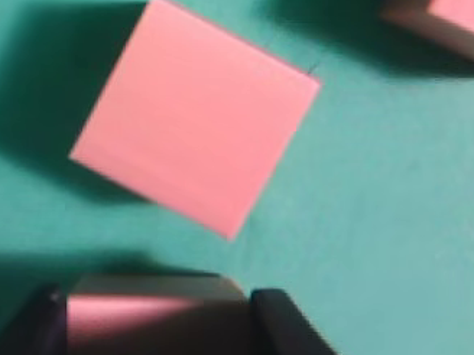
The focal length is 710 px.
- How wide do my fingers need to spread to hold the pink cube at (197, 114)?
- 29 millimetres
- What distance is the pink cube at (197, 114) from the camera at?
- 112 millimetres
